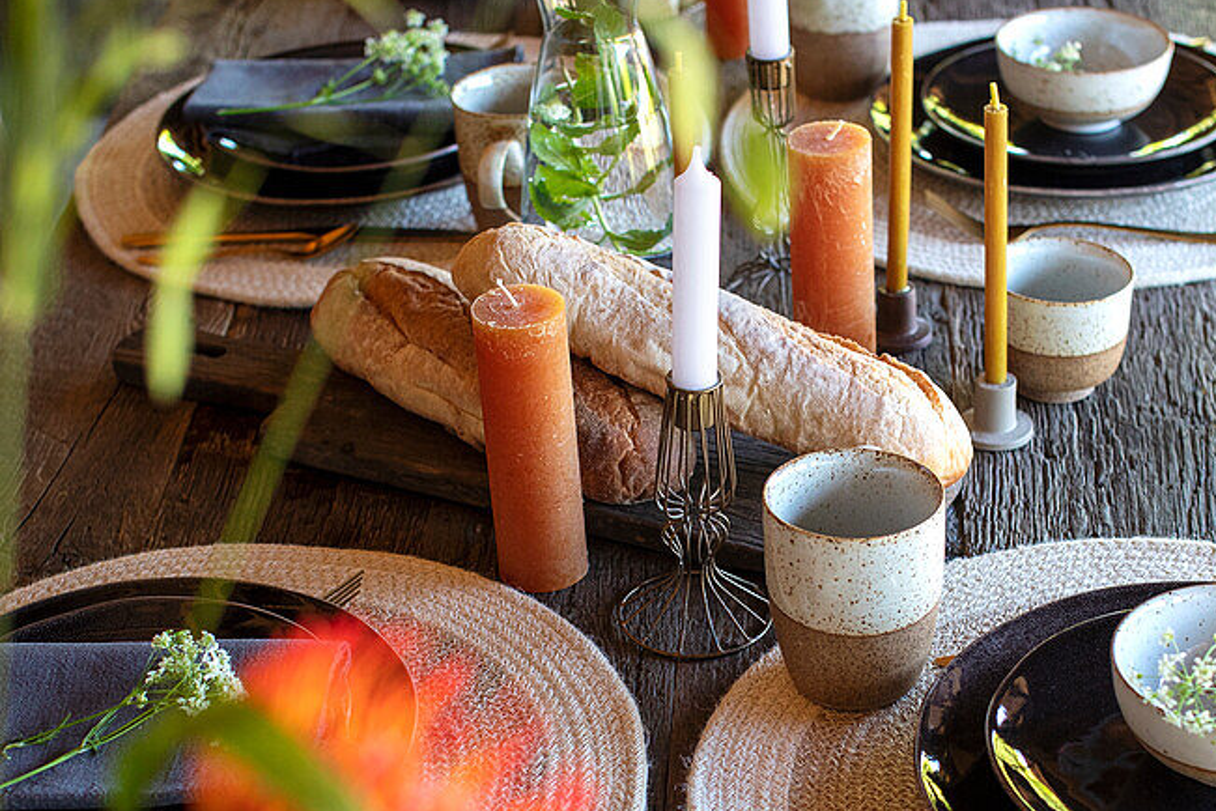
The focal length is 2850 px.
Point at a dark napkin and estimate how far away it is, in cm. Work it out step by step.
Pixel: (331, 120)
Edge pixels: (183, 113), (512, 58)
Size in pixels = sqrt((512 - 183)^2 + (113 - 58)^2) = 334 px
True size ≈ 22.1 cm
Distance from the camera = focal length * true size / size in pixels = 2850 * 22.1 / 334 = 188.6 cm
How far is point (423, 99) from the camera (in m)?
1.905
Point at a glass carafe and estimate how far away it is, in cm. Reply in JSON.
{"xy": [593, 71], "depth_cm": 165.7}
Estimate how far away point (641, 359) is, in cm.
155.3
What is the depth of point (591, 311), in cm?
155.6
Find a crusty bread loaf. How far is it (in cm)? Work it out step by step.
Pixel: (749, 354)
Edge pixels: (466, 247), (966, 453)
Size in pixels = sqrt((966 - 466)^2 + (453 - 247)^2) = 541 px
True size ≈ 29.3 cm
Distance from the camera = focal length * true size / size in pixels = 2850 * 29.3 / 541 = 154.4 cm
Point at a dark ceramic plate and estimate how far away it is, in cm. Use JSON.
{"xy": [1101, 174], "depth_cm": 182.5}
